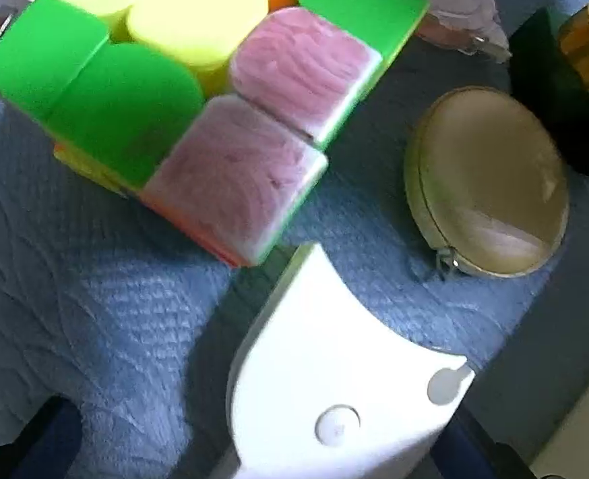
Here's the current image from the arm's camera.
Operator: Has point 489,24 got more than 70 mm of space between it and the camera? (Y/N)
Robot: Y
Operator: depth from camera for point 67,300
(Unit: millimetres)
Robot: approx. 81 mm
Operator: Of point 488,51 and point 473,452, which lies nearer to the camera?
Robot: point 473,452
